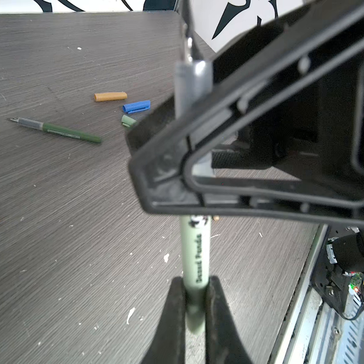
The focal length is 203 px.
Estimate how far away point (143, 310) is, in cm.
25.1
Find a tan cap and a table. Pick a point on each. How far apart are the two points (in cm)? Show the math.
Tan cap: pixel (110, 96), depth ≈ 37.9 cm
Table: pixel (37, 267), depth ≈ 23.0 cm
Gap in the image plane ≈ 23.7 cm
Depth gap = 37.9 − 23.0 = 14.9 cm
Distance = √(gap in the image plane² + depth gap²) = √(23.7² + 14.9²) = 28.0 cm
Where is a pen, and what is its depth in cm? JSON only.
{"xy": [198, 252], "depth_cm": 7.5}
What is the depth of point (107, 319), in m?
0.232
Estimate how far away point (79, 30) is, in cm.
44.7
